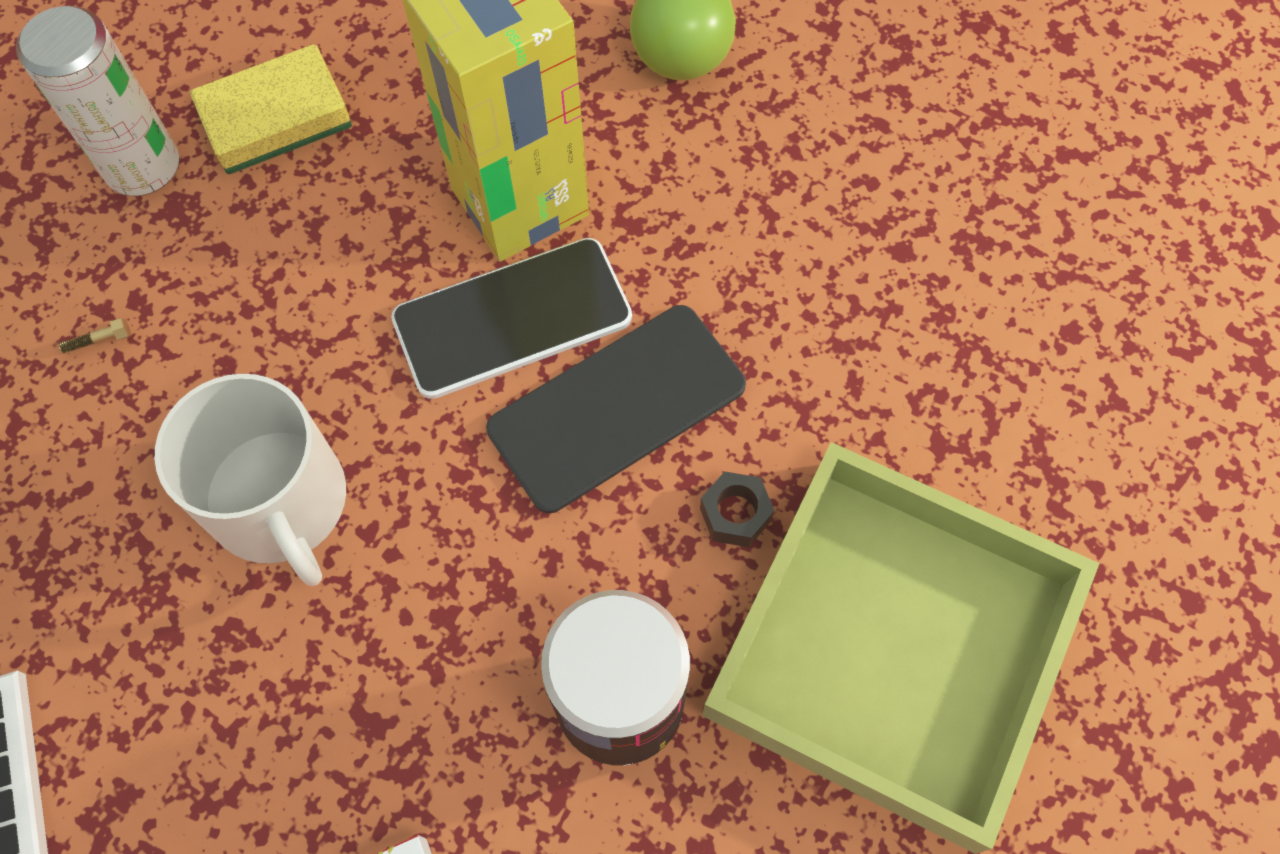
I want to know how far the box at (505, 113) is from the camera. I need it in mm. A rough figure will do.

696

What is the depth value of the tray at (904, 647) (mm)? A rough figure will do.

720

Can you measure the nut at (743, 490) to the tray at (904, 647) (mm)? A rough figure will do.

132

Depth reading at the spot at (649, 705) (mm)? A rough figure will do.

602

